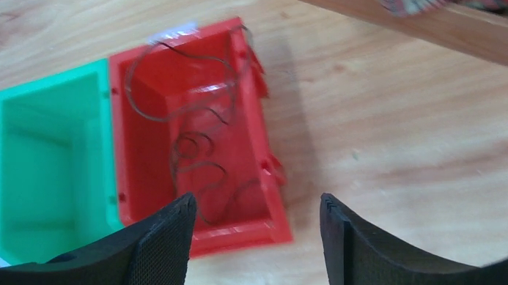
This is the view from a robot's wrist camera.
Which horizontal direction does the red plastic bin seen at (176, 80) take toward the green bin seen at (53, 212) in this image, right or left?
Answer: Left.
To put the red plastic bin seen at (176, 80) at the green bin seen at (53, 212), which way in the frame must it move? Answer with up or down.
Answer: Down.
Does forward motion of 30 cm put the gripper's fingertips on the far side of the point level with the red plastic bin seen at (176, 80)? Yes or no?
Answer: Yes.
